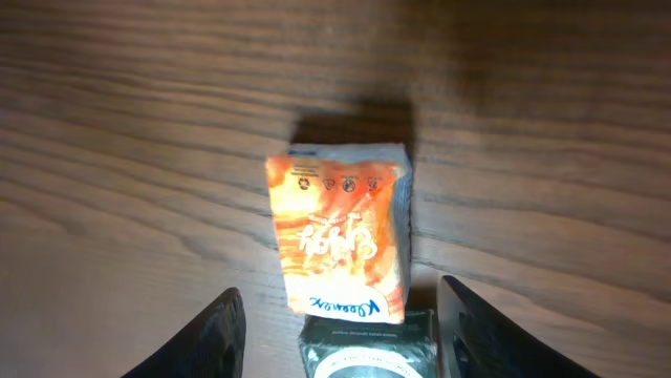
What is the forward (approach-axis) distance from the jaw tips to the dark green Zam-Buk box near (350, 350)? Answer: 38 mm
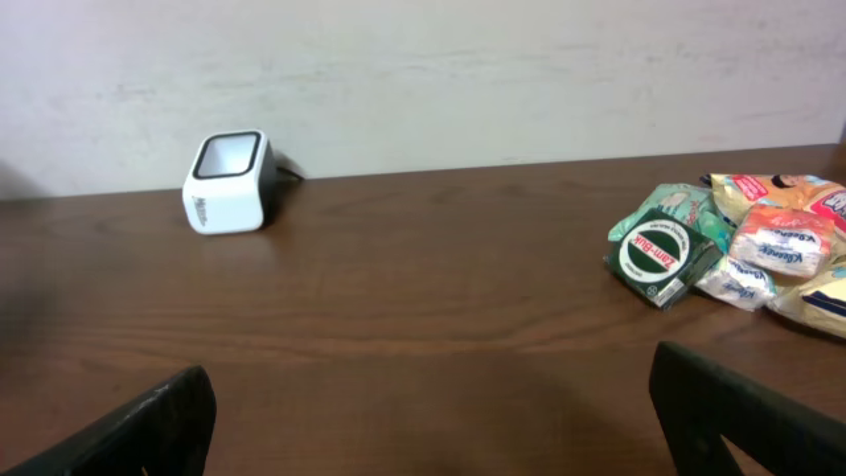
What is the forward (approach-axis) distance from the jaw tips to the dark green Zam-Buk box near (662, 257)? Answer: 228 mm
